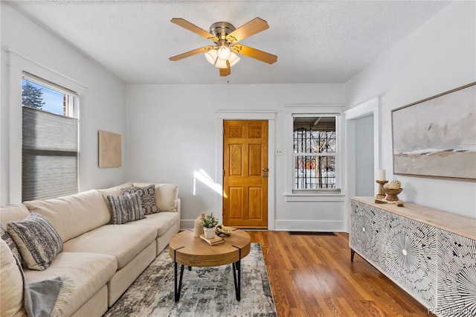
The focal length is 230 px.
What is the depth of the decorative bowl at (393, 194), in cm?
246.3
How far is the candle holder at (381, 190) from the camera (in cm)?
268.2
